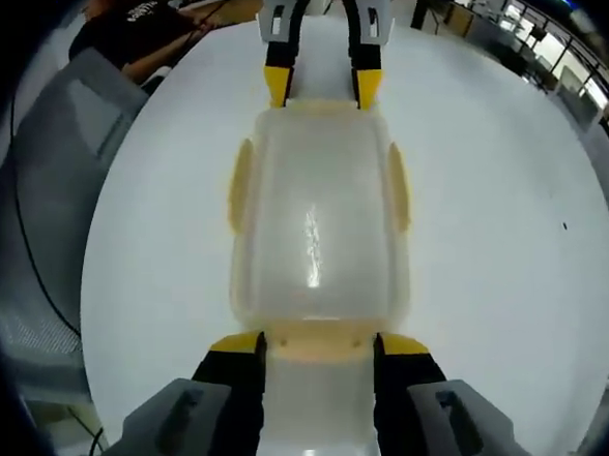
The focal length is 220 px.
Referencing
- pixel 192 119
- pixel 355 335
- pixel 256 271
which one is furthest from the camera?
pixel 192 119

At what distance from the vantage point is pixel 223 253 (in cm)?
13.9

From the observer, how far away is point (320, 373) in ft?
0.356

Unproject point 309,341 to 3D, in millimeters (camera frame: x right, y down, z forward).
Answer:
(2, 63, 110)

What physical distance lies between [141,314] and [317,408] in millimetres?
144

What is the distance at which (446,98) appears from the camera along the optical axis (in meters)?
0.192

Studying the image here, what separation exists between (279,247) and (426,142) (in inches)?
6.16

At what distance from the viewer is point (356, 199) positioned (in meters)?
0.143

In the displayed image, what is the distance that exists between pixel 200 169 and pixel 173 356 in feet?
0.483

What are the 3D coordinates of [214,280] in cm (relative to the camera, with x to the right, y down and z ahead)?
(-5.9, 3.4, 13.3)

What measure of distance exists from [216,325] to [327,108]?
19.3cm

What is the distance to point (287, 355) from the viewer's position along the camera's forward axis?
0.364ft

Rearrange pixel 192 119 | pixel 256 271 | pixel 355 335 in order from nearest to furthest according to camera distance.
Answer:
pixel 355 335
pixel 256 271
pixel 192 119

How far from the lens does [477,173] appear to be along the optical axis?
0.153m

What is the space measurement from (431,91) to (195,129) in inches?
10.61

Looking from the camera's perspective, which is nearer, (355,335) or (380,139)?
(355,335)

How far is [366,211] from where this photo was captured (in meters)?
0.140

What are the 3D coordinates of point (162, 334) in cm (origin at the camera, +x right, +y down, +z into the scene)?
(-10.5, 7.5, 12.0)

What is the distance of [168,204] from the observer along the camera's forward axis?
15.5 centimetres

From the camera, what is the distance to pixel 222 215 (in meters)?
0.148

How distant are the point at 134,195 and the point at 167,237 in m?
0.071

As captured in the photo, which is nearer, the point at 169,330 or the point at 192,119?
the point at 169,330

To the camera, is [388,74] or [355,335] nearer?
[355,335]
